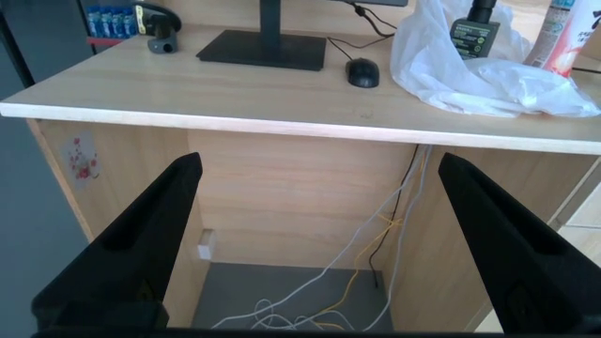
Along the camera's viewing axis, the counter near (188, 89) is 448 millimetres out.
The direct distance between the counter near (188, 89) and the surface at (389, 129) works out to 289 millimetres.
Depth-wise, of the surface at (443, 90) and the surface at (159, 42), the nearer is the surface at (443, 90).
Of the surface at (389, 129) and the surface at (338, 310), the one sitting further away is the surface at (338, 310).
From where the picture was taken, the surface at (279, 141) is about 949 millimetres away.
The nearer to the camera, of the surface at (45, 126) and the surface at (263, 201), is the surface at (45, 126).
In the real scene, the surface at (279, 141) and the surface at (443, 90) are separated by 566 millimetres, point to point.
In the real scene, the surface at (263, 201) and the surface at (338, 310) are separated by 510 millimetres, point to point.
